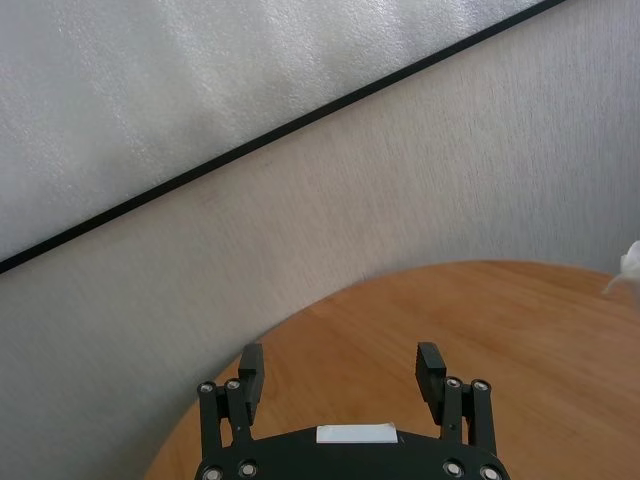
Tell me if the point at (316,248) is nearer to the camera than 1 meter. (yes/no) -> Yes.
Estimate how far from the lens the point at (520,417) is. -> 0.322 meters.
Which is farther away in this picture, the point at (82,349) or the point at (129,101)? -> The point at (82,349).
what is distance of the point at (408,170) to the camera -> 0.534 meters.
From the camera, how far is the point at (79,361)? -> 0.503 meters.
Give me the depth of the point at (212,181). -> 0.467 meters.
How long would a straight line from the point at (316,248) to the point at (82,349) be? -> 0.328 meters.
